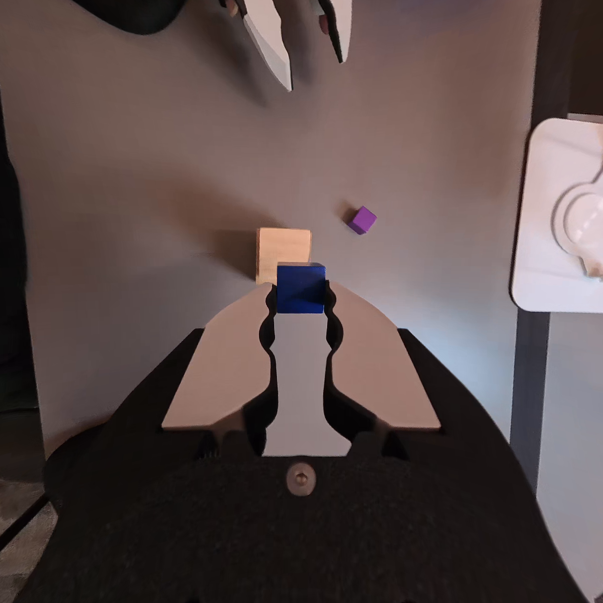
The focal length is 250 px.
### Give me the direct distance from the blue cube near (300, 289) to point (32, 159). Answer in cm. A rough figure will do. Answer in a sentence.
Taking depth into account, the blue cube near (300, 289) and point (32, 159) are 31 cm apart.

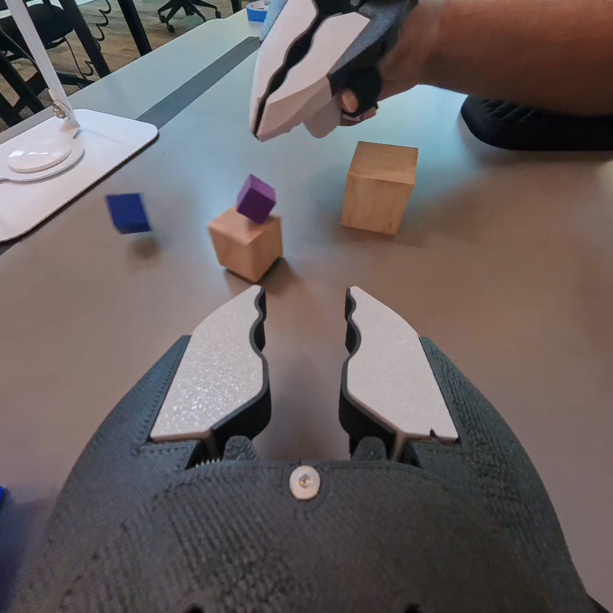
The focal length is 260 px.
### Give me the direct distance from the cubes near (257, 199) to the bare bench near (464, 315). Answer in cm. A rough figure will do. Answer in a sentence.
Taking depth into account, the cubes near (257, 199) and the bare bench near (464, 315) are 17 cm apart.

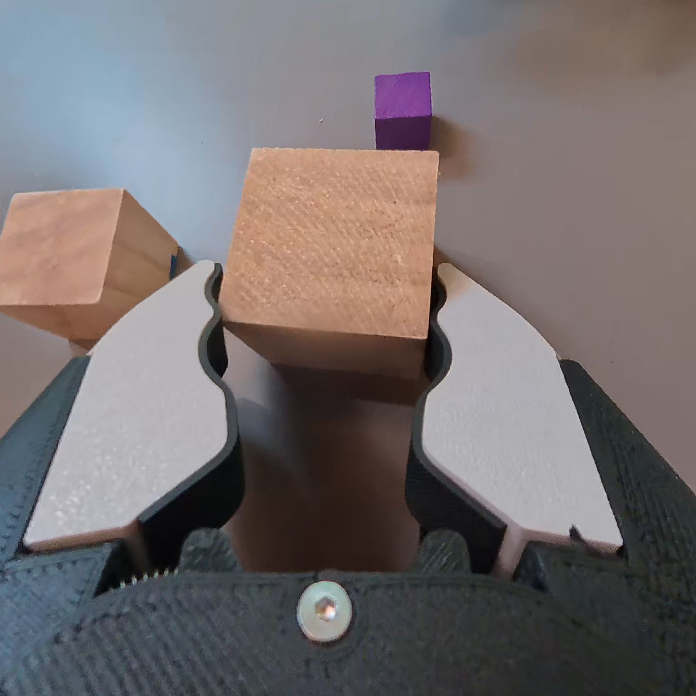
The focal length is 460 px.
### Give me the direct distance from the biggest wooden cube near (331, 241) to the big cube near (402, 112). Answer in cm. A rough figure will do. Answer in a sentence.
Taking depth into account, the biggest wooden cube near (331, 241) and the big cube near (402, 112) are 7 cm apart.

